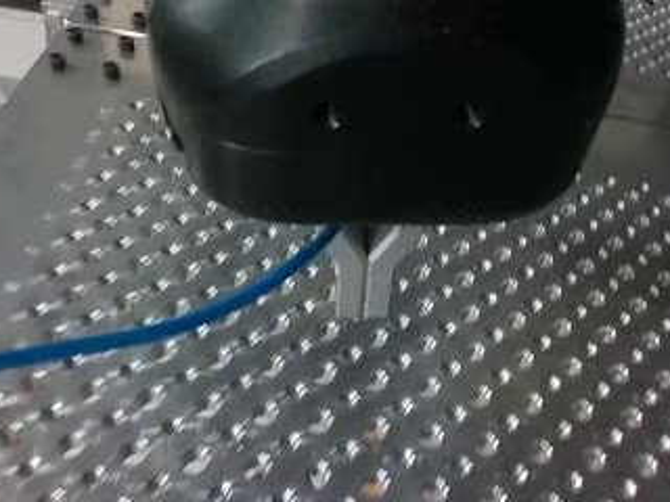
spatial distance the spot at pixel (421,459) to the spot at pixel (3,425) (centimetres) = 13.9
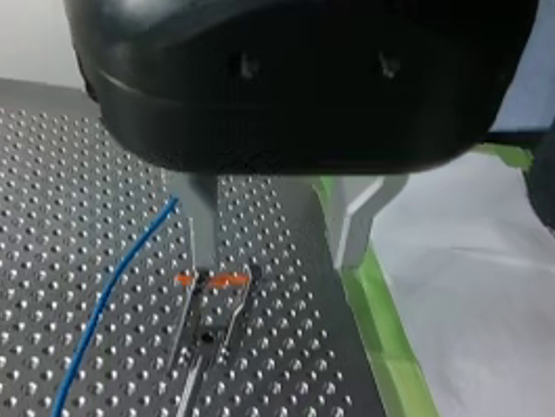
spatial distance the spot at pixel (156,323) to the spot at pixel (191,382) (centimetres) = 14.8
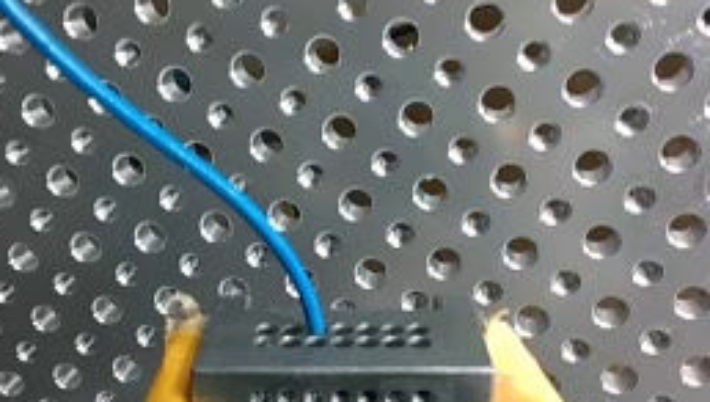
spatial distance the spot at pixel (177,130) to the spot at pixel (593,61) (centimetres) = 10.7
